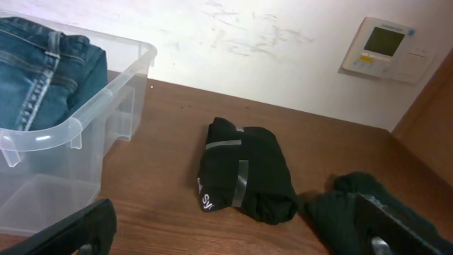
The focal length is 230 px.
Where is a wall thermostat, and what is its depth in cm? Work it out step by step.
Position in the image: (383, 56)
Endpoints: (383, 77), (396, 24)
Size in pixels = √((396 − 383)² + (77 − 24)²) = 55 px
Real size ≈ 12.7 cm
Distance = focal length × real size ÷ size in pixels = 230 × 12.7 ÷ 55 = 53.1 cm
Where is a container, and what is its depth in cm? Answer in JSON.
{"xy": [51, 156], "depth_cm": 17.8}
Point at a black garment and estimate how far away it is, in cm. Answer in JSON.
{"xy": [270, 202], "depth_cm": 28.6}
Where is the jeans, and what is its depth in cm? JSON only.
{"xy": [52, 64], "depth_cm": 25.7}
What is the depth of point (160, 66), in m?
0.582
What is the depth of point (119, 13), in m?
0.518
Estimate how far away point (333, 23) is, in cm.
53.2
